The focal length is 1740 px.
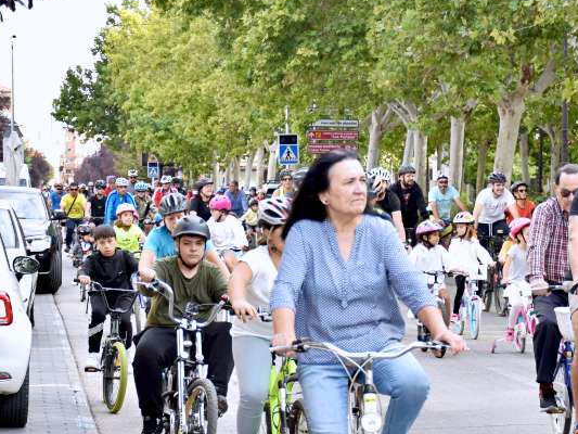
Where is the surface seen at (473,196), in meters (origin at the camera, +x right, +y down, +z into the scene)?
(6.82, -0.74, 64.12)

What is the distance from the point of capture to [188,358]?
10363 mm

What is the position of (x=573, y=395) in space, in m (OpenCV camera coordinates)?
(1.61, 1.01, 9.80)

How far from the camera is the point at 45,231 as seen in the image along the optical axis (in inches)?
1139

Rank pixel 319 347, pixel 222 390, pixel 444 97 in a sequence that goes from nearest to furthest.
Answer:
pixel 319 347 < pixel 222 390 < pixel 444 97

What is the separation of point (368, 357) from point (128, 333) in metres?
8.04

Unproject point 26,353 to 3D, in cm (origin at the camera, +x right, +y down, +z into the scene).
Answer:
(-181, 94, 1213)

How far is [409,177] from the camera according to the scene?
989 inches

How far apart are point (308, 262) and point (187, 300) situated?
3683 mm

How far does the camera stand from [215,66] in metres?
66.7

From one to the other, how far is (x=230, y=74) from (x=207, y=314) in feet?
147

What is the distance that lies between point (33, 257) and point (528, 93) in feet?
94.4

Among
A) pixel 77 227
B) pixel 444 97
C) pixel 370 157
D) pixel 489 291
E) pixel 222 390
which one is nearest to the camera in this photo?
pixel 222 390

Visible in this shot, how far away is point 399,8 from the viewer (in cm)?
3925

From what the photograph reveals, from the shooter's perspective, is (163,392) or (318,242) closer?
(318,242)

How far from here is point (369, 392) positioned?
21.4 feet

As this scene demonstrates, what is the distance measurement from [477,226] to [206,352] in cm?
1687

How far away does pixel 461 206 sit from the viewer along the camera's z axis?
29641 millimetres

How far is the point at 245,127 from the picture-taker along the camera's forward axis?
73080mm

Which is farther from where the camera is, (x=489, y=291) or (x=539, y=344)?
(x=489, y=291)

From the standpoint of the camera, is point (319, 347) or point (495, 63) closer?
point (319, 347)

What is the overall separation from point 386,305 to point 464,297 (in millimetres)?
13547

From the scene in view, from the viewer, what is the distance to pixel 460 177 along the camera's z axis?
48.1 m
